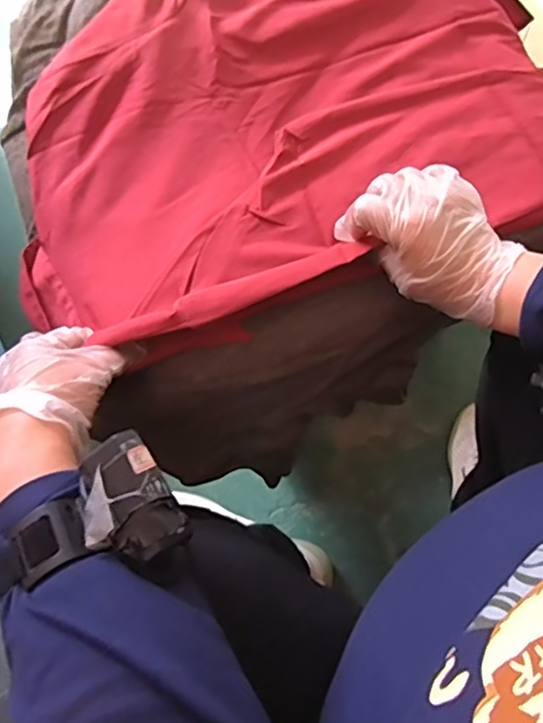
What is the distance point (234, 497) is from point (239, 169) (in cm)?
48.9

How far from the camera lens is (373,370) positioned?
569 millimetres

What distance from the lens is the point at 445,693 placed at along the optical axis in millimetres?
241

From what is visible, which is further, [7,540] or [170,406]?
[170,406]

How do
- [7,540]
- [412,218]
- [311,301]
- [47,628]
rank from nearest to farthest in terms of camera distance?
[47,628], [7,540], [412,218], [311,301]

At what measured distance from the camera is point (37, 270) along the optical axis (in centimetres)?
58.5

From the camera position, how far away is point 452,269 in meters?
0.443

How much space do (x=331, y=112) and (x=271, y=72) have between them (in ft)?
0.252

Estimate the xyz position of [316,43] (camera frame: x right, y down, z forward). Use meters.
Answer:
(0.046, -0.334, 0.605)

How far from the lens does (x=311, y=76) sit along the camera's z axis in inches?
23.67

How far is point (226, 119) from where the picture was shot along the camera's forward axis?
22.82 inches

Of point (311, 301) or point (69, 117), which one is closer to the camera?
point (311, 301)

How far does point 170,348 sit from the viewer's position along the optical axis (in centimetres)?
50.1

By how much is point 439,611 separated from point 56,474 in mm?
224

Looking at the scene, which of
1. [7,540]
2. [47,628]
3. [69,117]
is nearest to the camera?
[47,628]

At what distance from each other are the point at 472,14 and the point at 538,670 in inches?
25.41

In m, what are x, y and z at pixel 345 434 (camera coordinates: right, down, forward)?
(0.111, 0.107, 0.903)

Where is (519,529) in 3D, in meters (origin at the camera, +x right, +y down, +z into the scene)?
(0.133, 0.090, 0.326)

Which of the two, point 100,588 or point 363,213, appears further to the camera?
point 363,213

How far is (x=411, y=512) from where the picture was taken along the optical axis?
879mm

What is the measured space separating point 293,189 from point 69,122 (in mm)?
226

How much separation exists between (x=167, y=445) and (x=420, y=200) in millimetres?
311

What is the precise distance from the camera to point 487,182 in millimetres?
550
